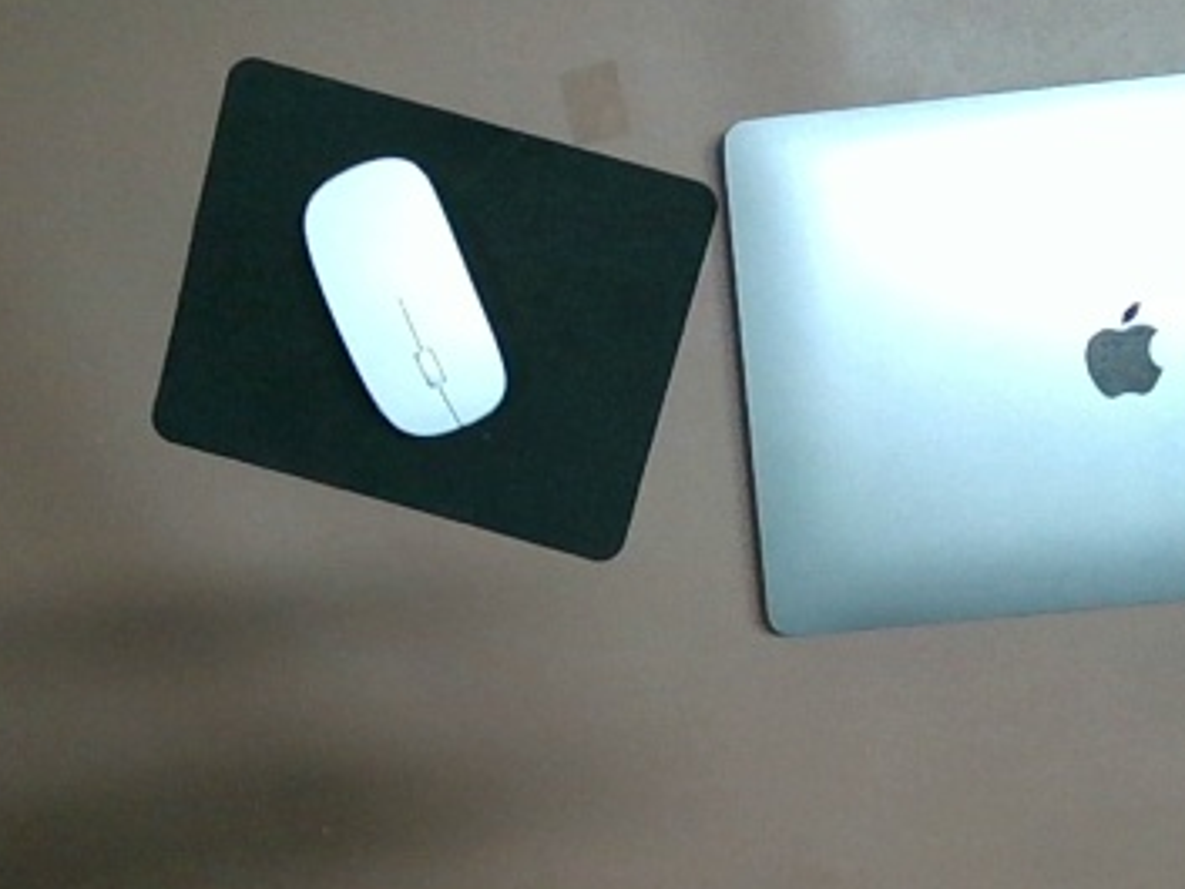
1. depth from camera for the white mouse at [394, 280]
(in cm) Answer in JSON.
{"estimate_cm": 51.5}
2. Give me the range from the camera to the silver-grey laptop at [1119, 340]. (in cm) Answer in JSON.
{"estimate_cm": 52.3}
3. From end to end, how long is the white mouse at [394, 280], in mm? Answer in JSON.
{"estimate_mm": 111}
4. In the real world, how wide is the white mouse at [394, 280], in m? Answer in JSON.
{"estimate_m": 0.056}
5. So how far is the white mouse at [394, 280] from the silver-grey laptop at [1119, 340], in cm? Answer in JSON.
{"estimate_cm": 29.1}
